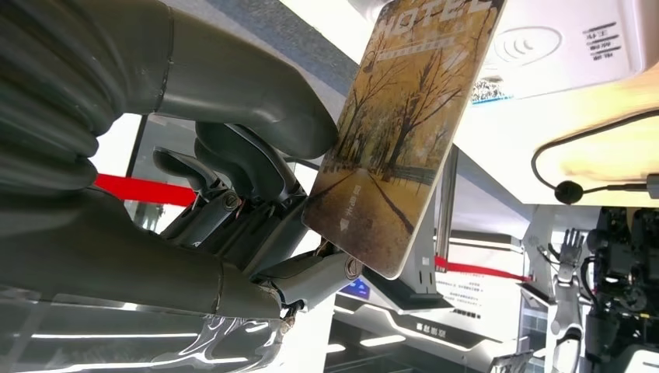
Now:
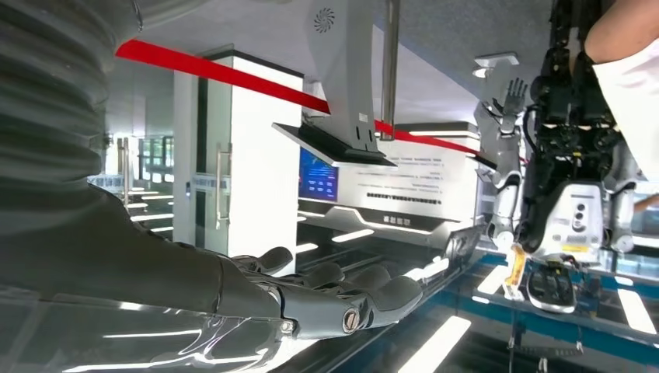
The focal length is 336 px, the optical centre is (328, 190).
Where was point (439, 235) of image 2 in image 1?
[478, 356]
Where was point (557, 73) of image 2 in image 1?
[615, 228]
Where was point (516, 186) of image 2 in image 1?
[577, 341]
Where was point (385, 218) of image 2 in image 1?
[418, 326]
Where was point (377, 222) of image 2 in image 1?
[409, 329]
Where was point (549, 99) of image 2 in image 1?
[607, 253]
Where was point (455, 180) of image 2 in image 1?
[497, 295]
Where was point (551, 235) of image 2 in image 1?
out of view
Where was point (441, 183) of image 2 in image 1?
[481, 295]
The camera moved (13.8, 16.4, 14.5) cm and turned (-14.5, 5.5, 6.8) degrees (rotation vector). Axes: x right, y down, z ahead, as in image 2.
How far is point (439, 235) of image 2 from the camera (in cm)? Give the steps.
In image 1: (478, 356)
Lens distortion: small
With the camera's turn undone = (478, 356) rotated by (14.5, -5.5, -6.8) degrees = (443, 242)
Disparity in y = 242 - 235 = 7 px, too small to triangulate
Depth ≈ 745.6 cm
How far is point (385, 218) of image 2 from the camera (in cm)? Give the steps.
In image 1: (418, 326)
Lens distortion: small
With the camera's turn undone = (418, 326) rotated by (14.5, -5.5, -6.8) degrees = (389, 224)
Disparity in y = 224 - 218 = 6 px, too small to triangulate
Depth ≈ 805.4 cm
